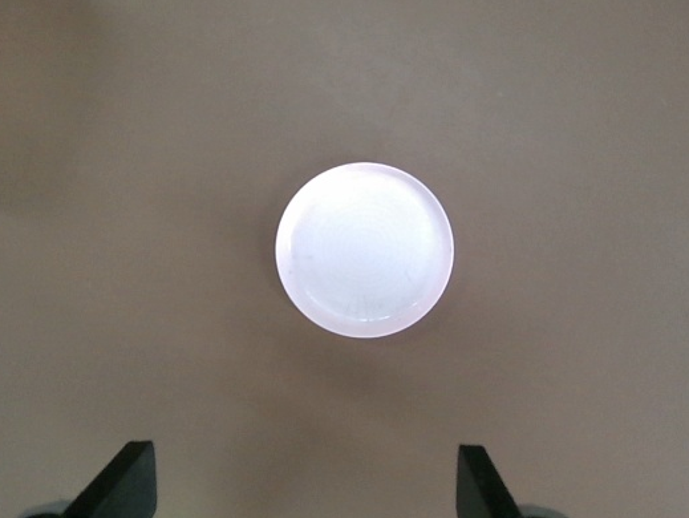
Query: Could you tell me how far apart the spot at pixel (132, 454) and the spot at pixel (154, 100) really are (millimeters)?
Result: 480 millimeters
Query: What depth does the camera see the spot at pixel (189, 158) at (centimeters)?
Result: 54.9 centimeters
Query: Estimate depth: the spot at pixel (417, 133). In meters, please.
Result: 0.529 meters
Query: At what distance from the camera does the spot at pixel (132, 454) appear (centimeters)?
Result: 13.7 centimeters
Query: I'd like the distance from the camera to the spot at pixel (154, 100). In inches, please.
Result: 21.3 inches
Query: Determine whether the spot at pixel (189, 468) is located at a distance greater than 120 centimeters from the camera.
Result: Nope
